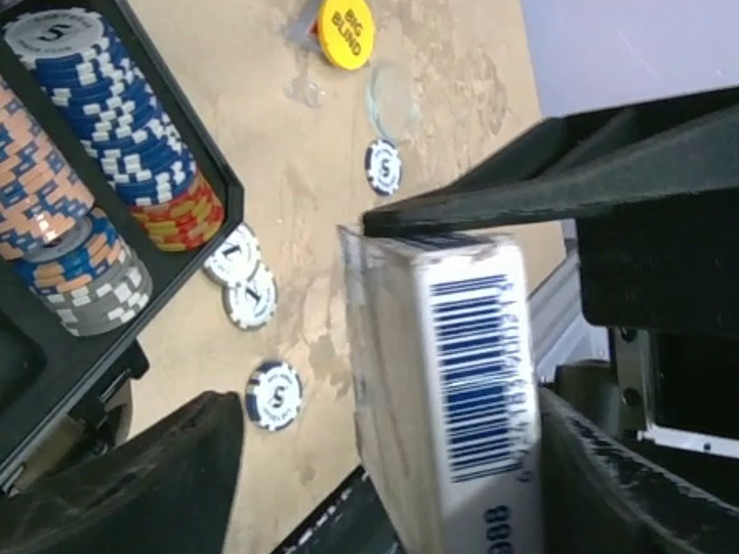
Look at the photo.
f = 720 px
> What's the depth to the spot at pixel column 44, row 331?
26.8 centimeters
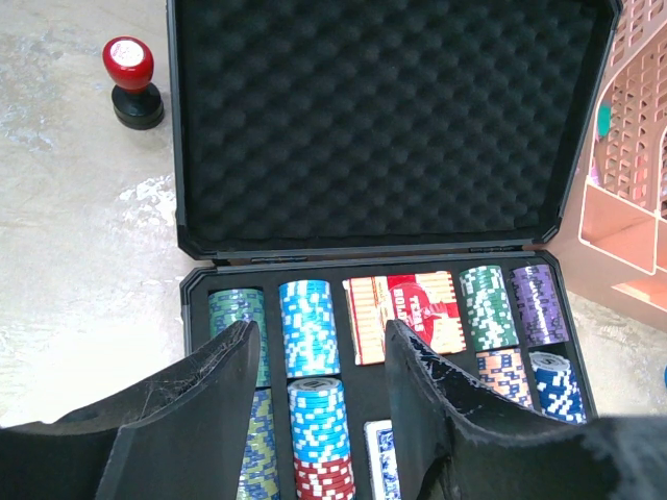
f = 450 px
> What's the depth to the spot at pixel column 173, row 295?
36.6 centimeters
